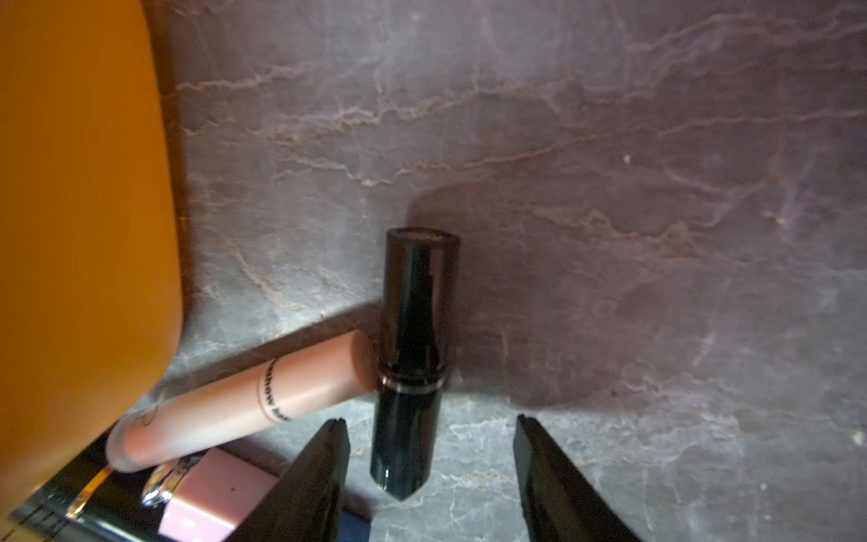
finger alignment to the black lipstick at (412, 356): left by 0.005 m; up by 0.030 m
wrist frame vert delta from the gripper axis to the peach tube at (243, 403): up by 0.011 m
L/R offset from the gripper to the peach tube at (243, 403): left by 0.057 m
